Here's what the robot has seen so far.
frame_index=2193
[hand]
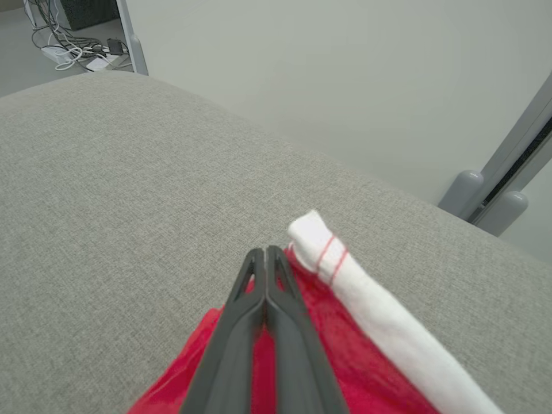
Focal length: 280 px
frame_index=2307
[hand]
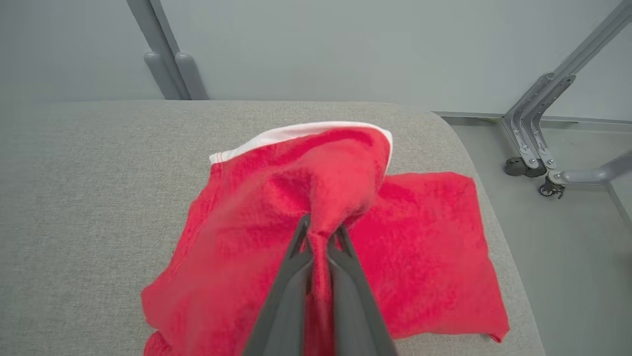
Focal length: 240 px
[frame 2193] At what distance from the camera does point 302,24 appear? 558 millimetres
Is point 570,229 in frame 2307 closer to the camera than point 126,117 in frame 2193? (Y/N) N
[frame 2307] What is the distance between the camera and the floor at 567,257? 649 millimetres
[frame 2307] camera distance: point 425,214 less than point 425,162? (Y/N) Y
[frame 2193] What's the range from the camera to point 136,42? 904 millimetres
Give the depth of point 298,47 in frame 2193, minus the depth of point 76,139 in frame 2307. 318 millimetres
